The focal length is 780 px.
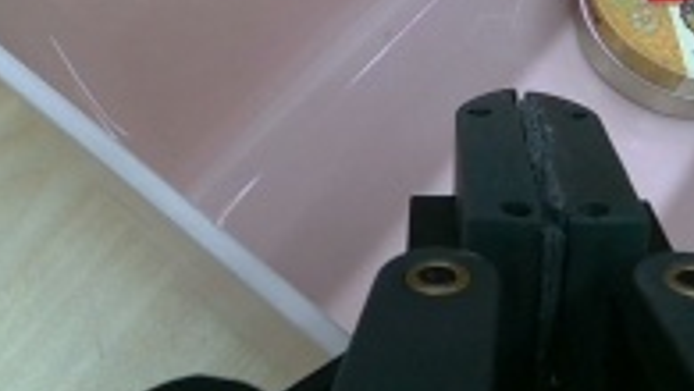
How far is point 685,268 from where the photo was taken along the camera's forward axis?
73mm

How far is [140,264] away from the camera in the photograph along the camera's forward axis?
216 millimetres

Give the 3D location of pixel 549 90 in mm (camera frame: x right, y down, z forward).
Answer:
(63, -32, 231)

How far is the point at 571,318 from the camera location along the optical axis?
83 millimetres

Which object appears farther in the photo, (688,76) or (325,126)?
(325,126)

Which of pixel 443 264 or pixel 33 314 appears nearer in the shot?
pixel 443 264

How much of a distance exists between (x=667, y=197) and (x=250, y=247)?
119 millimetres

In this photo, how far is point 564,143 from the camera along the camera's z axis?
0.10m

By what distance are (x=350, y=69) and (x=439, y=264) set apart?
6.53 inches

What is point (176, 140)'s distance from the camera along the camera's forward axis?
210 millimetres

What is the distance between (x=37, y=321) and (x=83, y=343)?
14 mm

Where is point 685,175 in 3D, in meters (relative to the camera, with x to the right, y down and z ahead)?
(0.100, -0.005, 0.218)

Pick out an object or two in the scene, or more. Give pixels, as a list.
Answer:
- box (55, 69)

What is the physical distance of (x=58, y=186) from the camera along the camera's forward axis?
0.23 metres

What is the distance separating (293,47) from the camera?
9.03 inches

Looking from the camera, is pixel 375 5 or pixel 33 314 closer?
pixel 33 314

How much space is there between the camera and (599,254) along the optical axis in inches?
3.21

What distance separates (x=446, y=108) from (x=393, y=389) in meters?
0.17
